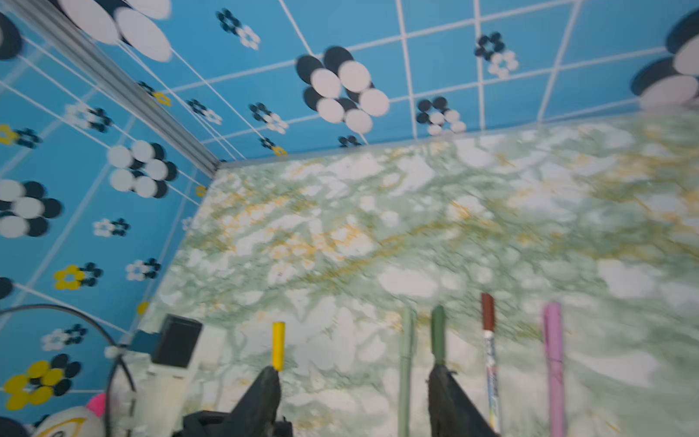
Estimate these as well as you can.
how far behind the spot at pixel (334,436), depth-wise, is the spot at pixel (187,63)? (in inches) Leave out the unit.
7.9
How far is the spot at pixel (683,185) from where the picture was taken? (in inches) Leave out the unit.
13.0
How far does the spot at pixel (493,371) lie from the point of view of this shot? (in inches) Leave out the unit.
12.5
